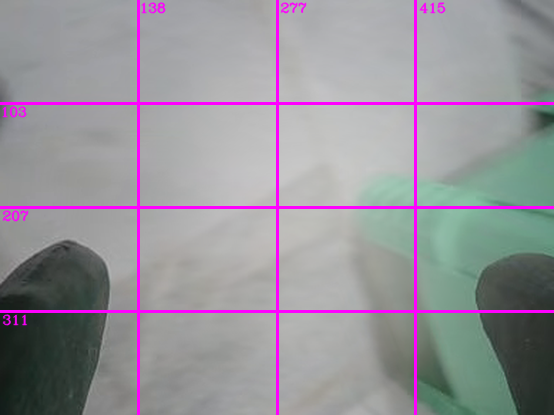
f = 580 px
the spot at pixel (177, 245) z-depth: 63.9cm.
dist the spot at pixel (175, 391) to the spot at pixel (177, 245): 17.6cm.
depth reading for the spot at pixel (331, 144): 68.8cm.
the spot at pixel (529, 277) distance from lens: 9.0cm.
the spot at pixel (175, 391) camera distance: 66.3cm.
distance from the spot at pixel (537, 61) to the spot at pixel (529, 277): 83.2cm.
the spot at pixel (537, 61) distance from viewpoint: 82.8cm.
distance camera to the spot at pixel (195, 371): 66.8cm.
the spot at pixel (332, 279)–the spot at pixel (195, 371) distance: 19.9cm.
